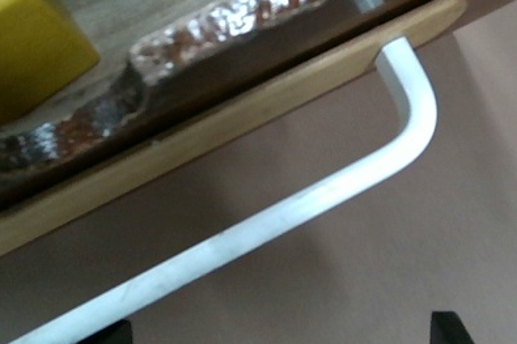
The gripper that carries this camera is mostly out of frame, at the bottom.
I'm aiming for the handle: left or right from here? Tell me briefly.
Right, judging by the image.
